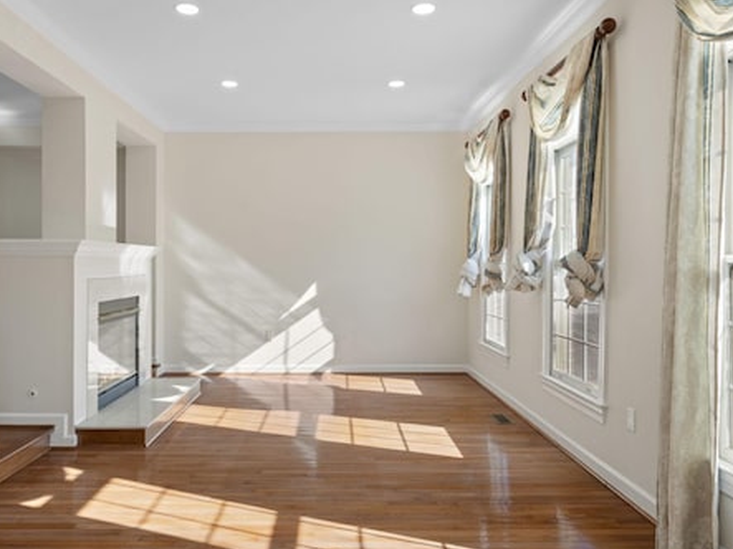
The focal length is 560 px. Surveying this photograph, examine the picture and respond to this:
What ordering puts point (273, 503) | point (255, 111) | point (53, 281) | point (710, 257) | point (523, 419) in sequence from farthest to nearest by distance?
point (255, 111)
point (523, 419)
point (53, 281)
point (273, 503)
point (710, 257)

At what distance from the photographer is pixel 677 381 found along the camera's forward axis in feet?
8.28

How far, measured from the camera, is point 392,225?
681cm

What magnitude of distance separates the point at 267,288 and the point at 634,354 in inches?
175

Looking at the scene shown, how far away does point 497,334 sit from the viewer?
6.03m

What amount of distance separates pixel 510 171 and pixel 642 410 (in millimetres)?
2694

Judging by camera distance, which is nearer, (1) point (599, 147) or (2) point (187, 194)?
(1) point (599, 147)

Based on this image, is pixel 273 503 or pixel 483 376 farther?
pixel 483 376

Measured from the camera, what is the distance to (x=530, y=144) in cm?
448

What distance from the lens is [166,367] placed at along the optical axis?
6.59 meters

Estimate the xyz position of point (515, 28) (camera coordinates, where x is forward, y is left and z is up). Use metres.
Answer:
(4.12, -1.07, 1.79)

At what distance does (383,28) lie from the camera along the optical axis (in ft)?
13.2

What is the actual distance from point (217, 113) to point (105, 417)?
11.4ft

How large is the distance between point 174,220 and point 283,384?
2.39 metres

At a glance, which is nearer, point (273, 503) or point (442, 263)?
point (273, 503)

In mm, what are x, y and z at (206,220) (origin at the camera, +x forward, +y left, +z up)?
(6665, 1953, 653)

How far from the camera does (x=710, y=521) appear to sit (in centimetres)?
251

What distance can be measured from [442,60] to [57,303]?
142 inches

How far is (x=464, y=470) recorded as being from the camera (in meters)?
3.71

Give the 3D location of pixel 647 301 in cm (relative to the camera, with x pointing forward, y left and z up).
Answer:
(305, -147, -14)

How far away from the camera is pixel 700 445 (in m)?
2.50

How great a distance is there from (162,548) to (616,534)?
7.19 feet

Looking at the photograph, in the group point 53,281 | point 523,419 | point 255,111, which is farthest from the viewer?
point 255,111
